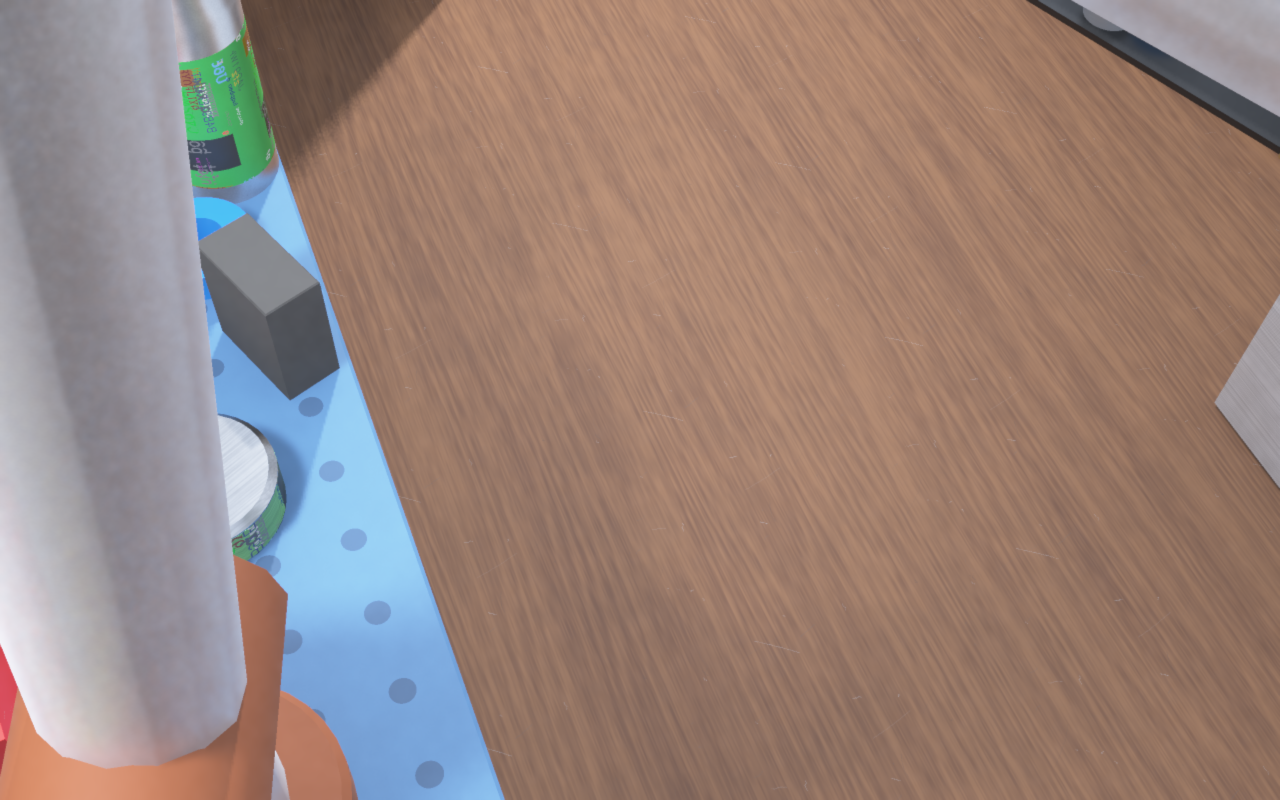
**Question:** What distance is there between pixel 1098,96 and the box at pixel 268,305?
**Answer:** 141.0cm.

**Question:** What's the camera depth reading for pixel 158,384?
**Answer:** 35.1cm.

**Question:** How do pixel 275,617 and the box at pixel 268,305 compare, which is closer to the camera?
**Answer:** Pixel 275,617.

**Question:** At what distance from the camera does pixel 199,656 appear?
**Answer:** 46.7cm.

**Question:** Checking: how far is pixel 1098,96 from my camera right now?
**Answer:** 187.1cm.

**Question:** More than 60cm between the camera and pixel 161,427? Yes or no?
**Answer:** No.

